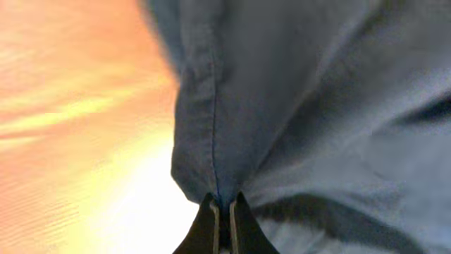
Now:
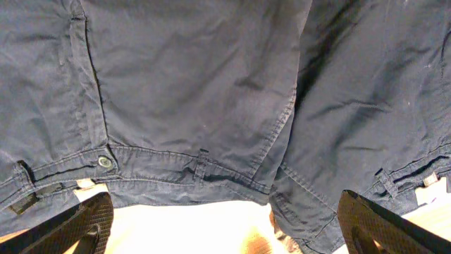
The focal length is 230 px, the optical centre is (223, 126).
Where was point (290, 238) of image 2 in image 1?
out of view
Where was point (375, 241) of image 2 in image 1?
on the gripper
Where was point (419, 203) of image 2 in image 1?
out of view
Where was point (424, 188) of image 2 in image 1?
out of view
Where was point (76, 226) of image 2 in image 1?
on the gripper
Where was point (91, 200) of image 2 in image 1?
on the gripper
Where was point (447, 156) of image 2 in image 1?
out of view
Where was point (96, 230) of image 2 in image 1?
on the gripper
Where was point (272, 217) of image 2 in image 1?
out of view
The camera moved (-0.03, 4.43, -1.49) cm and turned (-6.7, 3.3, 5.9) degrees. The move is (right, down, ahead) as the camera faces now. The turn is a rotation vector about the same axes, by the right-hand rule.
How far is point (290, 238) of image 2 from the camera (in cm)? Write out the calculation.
Match in image 1: out of view, so can't triangulate
Depth ≈ 29.8 cm
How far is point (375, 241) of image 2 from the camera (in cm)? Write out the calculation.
Match in image 1: it moves with the camera, so can't triangulate
Depth ≈ 7.1 cm
